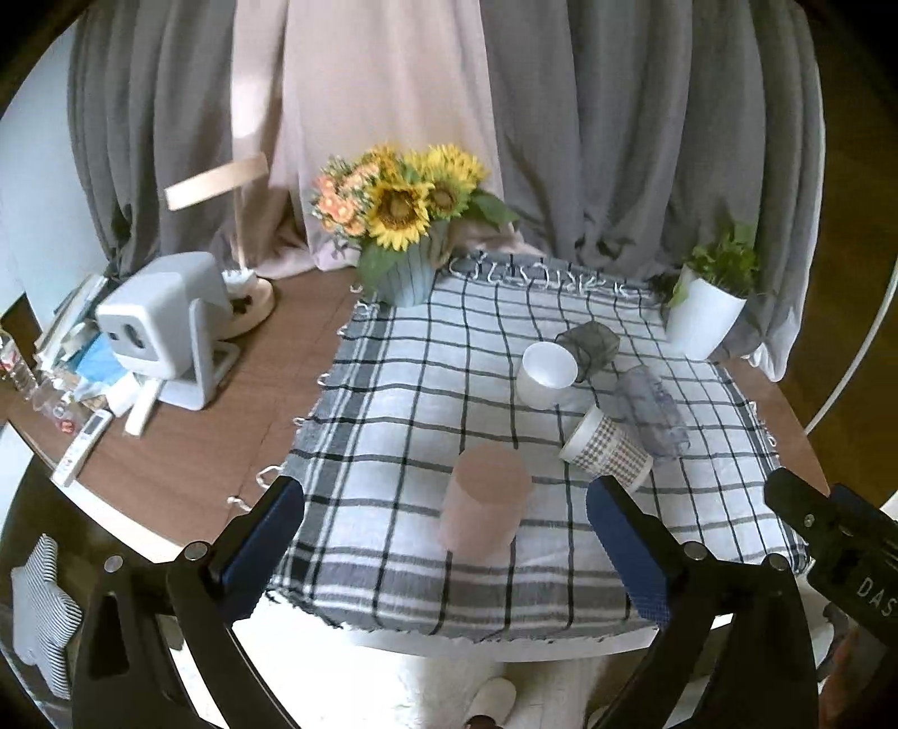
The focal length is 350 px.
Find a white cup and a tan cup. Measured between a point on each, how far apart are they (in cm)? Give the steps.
White cup: pixel (547, 373), depth ~ 38.0 cm
Tan cup: pixel (491, 484), depth ~ 23.2 cm
Difference across the image ~ 11.7 cm
Depth difference = 38.0 - 23.2 = 14.8 cm
Straight-line distance = sqrt(difference across the image**2 + depth difference**2) = sqrt(11.7**2 + 14.8**2) = 18.9 cm
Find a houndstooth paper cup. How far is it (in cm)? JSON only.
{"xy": [600, 446], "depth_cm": 31.5}
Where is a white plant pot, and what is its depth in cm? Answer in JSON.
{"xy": [700, 322], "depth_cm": 47.3}
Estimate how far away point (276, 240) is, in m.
0.661
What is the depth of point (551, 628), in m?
0.239
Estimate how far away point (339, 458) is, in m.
0.355
